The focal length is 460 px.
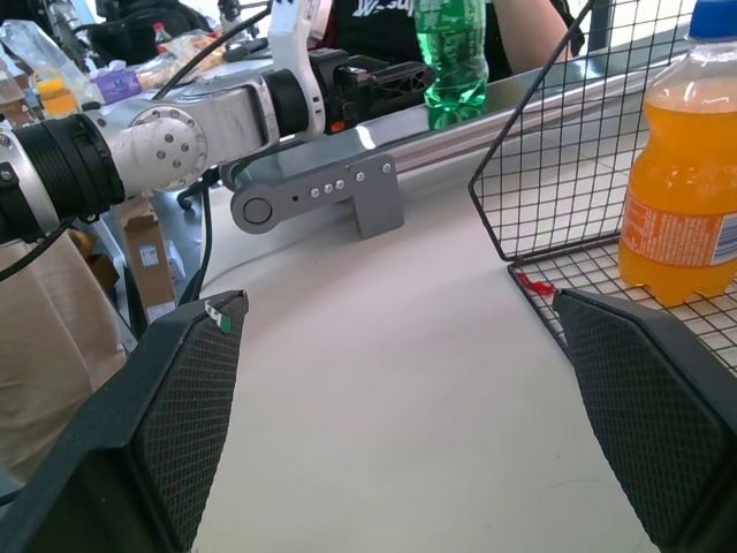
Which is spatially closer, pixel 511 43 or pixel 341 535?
pixel 341 535

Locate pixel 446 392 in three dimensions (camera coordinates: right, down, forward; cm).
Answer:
(4.6, 6.4, 25.1)

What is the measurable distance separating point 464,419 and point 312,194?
21.2cm

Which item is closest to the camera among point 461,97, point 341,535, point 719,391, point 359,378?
point 719,391

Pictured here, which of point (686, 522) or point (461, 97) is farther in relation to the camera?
point (461, 97)

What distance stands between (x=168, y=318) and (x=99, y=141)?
25.3 cm

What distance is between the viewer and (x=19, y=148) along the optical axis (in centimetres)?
25.7

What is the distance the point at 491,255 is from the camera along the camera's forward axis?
349 millimetres

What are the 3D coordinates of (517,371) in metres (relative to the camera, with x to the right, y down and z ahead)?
(0.086, 0.053, 0.253)

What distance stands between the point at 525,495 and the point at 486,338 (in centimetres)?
10.1

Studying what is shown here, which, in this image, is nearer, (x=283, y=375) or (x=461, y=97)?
(x=283, y=375)

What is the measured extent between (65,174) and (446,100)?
0.307 metres

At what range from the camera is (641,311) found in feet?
0.251

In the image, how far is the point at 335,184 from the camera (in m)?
0.370

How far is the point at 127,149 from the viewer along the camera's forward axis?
28.6 centimetres

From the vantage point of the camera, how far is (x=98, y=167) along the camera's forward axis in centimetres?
27.9

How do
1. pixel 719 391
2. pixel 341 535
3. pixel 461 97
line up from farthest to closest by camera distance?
pixel 461 97
pixel 341 535
pixel 719 391

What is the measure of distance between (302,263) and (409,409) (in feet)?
0.617

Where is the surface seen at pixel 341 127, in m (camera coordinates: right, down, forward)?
(-0.018, -0.124, 0.381)

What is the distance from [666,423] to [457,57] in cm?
39.1

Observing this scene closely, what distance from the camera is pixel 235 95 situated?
12.70 inches

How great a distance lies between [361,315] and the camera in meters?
0.322

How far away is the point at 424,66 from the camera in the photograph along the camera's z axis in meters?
0.390
